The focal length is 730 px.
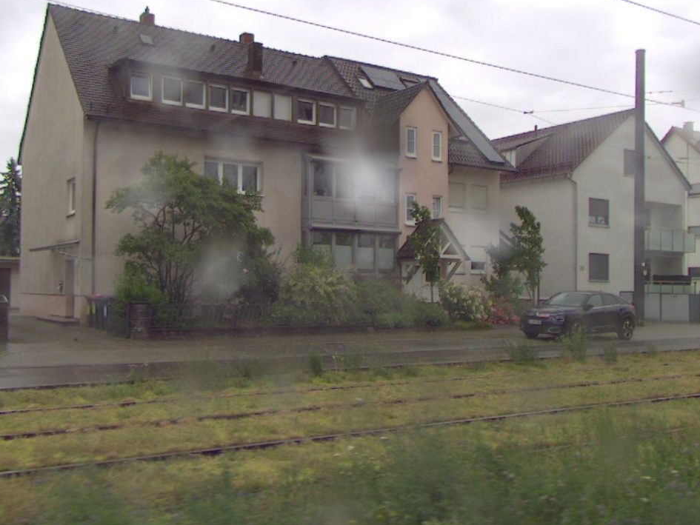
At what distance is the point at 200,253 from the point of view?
21.0 meters

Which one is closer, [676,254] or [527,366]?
[527,366]

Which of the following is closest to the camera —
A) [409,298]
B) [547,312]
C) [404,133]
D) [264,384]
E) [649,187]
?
[264,384]

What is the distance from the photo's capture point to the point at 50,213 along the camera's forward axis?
85.8ft

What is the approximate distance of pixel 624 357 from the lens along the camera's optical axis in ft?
53.9

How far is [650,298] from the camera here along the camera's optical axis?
37.5 m

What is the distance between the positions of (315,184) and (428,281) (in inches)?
270

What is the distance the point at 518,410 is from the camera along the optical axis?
899 cm

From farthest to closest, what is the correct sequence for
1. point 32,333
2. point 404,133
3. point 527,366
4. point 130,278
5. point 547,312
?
point 404,133 > point 547,312 > point 130,278 > point 32,333 > point 527,366

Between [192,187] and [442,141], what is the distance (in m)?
14.7

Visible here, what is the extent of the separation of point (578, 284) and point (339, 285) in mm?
19712

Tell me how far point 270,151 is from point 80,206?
7.82 m

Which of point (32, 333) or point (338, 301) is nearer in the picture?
point (32, 333)

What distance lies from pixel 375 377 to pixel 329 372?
77 cm

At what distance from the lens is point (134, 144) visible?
2456cm

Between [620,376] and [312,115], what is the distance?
19477 millimetres

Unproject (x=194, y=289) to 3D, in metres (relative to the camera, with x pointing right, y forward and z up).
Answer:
(-5.09, 23.29, -0.84)

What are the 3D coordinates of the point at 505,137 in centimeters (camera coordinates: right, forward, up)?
(946, 4701, 745)

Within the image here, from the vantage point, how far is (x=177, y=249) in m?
20.5

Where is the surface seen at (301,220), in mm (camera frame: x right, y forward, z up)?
(-1956, 28290, 1583)

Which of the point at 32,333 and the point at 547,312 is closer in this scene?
the point at 32,333

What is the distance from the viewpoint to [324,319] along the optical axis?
23430 millimetres

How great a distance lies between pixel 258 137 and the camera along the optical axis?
27613mm
